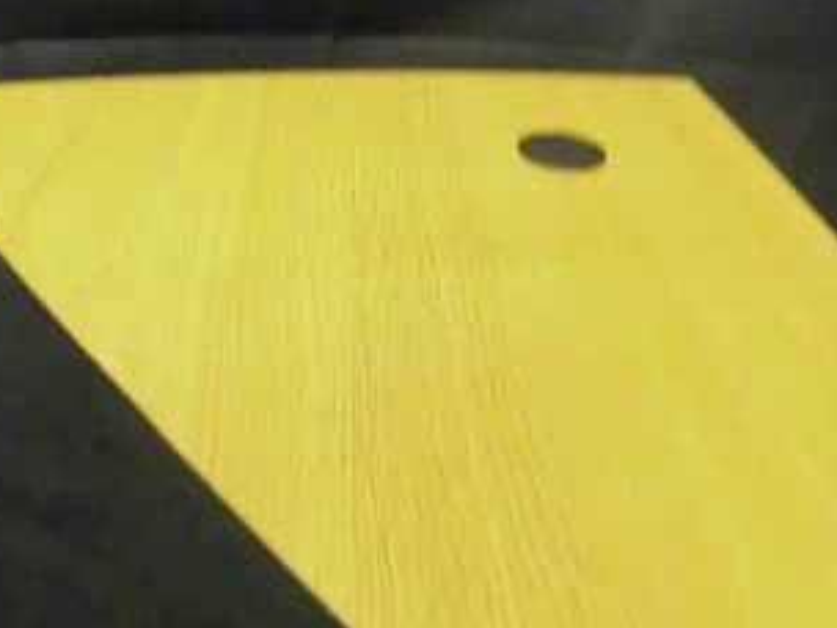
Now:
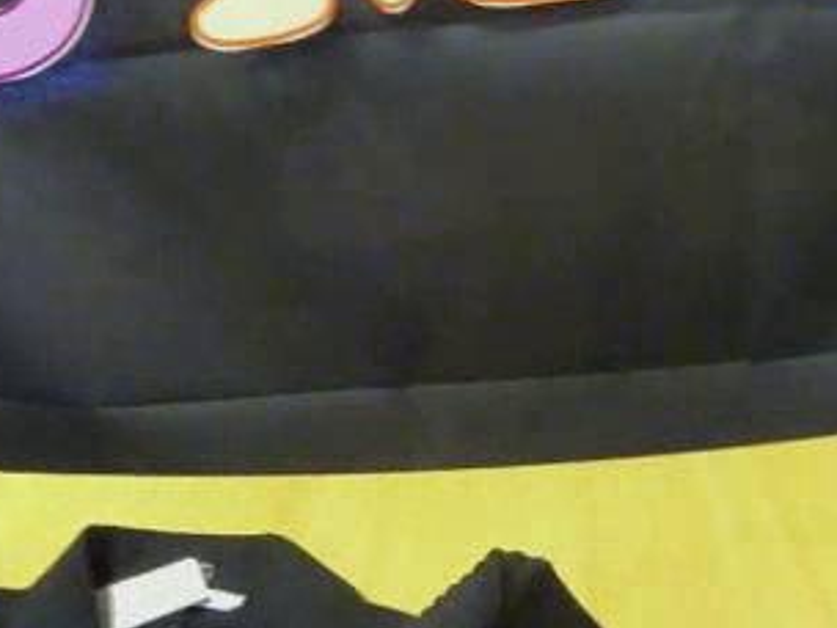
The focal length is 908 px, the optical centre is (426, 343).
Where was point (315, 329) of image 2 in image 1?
out of view
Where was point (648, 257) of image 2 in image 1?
out of view
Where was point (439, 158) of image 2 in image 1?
out of view
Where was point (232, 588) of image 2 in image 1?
out of view
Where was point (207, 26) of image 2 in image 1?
out of view
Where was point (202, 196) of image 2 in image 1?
out of view
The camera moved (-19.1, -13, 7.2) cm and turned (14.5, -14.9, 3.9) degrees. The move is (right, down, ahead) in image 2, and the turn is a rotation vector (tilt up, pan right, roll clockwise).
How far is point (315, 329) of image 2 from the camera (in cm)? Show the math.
Match in image 1: out of view, so can't triangulate
Estimated depth ≈ 80.6 cm
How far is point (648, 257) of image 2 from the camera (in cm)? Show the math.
Match in image 1: out of view, so can't triangulate
Estimated depth ≈ 74.3 cm
